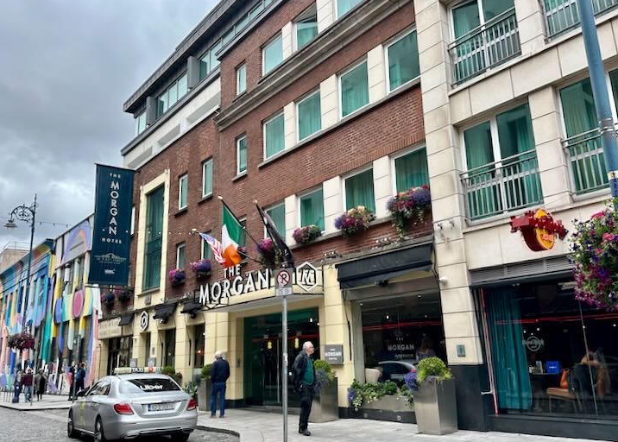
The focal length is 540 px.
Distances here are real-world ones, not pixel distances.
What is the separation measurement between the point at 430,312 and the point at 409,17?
765 centimetres

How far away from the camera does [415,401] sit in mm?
11029

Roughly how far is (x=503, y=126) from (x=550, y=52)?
5.68 ft

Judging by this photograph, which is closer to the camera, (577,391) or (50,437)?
(577,391)

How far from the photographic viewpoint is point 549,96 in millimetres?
10690

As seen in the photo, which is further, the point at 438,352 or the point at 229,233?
the point at 229,233

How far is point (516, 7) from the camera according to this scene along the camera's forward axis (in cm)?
1157

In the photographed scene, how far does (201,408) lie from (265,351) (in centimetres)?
279

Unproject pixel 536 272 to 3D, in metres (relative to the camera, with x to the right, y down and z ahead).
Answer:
(4.33, 0.98, 10.26)

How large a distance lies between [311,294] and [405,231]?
338 cm

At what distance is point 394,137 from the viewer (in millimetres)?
13974

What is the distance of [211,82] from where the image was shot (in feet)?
77.5

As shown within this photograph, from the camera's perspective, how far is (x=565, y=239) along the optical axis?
32.9ft

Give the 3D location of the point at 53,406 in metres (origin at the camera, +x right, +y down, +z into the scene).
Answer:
(-11.79, 8.56, 24.44)

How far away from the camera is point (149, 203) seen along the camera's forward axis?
27462 millimetres

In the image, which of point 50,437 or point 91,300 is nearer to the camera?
point 50,437

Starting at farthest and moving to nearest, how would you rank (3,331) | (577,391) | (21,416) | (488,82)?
1. (3,331)
2. (21,416)
3. (488,82)
4. (577,391)

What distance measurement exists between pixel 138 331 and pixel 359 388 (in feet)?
48.5

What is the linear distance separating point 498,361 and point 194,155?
16463mm

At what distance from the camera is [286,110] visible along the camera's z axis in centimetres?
1817

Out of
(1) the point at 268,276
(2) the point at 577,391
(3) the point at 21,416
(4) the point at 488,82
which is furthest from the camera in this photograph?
(3) the point at 21,416

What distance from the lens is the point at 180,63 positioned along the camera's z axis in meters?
27.7

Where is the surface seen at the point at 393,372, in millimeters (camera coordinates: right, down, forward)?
(2104, 3793, 13386)
